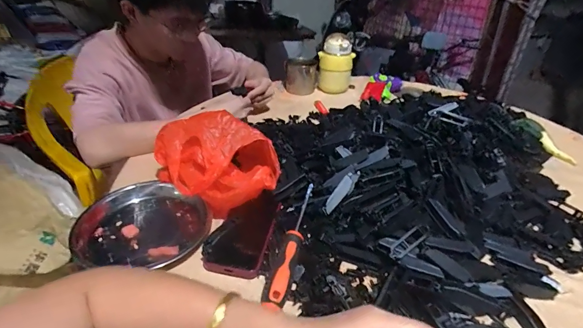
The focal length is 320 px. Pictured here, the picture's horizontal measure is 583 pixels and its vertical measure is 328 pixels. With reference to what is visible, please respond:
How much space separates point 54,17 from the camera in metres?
1.52

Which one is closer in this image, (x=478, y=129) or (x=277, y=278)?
(x=277, y=278)

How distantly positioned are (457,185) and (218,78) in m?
0.78

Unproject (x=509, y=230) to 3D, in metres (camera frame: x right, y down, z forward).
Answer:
(0.340, 0.103, 0.505)

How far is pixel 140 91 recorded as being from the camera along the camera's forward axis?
75.8 centimetres

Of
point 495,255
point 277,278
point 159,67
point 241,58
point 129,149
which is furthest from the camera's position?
point 241,58

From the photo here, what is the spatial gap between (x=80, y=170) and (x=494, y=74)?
2.70 metres

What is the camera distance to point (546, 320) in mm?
400

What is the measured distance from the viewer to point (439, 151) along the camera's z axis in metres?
0.57

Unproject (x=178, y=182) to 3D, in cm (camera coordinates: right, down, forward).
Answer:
(-16.6, 2.8, 47.9)

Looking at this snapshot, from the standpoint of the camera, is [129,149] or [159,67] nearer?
[129,149]

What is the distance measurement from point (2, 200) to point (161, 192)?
0.64m

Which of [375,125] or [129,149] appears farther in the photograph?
[375,125]

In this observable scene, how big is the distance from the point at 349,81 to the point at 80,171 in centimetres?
86.1

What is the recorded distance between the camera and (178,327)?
0.29m

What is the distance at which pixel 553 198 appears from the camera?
23.80 inches

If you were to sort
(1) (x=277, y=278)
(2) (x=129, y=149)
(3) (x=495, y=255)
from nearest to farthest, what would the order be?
(1) (x=277, y=278) < (3) (x=495, y=255) < (2) (x=129, y=149)

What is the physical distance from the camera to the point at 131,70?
720mm

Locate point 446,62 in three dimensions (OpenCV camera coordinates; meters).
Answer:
(1.195, -0.783, 2.497)

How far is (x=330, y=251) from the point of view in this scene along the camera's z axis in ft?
1.51

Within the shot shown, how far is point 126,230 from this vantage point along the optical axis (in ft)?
1.55

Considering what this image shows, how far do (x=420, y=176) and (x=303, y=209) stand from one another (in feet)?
0.70

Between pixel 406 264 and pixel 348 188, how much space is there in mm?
140
